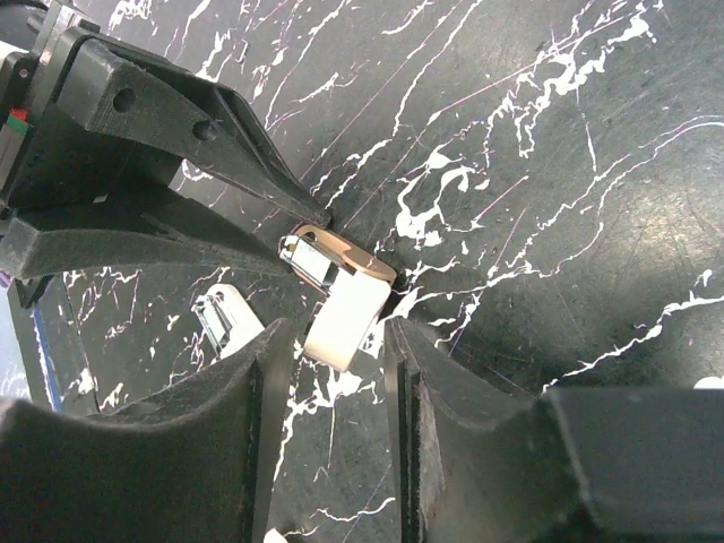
1. What's the depth of the spot at (x=317, y=258) in this frame? A rough figure will do. Spell it out.
twenty-one centimetres
2. Camera distance of the spot at (x=310, y=17)? A rough figure will do. Spell it out.
twenty-four centimetres
3. Not the pixel distance, the real one: how far is the spot at (x=463, y=403) from the spot at (x=317, y=258)? A rough figure will do. Spell it out.
fourteen centimetres
4. Please determine whether the spot at (x=519, y=465) is closer to the camera than the spot at (x=463, y=403). (Y/N)
Y
5. Find the distance between the spot at (x=566, y=231) and the camera. A rough figure will do. Spell it out.
sixteen centimetres
